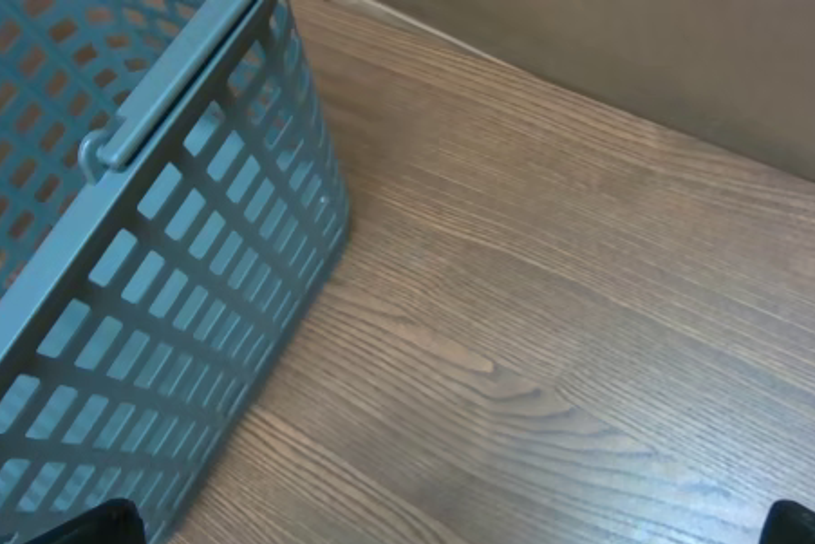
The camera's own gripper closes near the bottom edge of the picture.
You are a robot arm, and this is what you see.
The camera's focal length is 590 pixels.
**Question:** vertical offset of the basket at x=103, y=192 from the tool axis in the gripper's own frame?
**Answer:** 2.0 centimeters up

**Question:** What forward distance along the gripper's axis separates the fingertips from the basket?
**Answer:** 15.3 centimeters

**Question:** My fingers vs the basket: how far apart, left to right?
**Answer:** 12.9 centimeters to the left

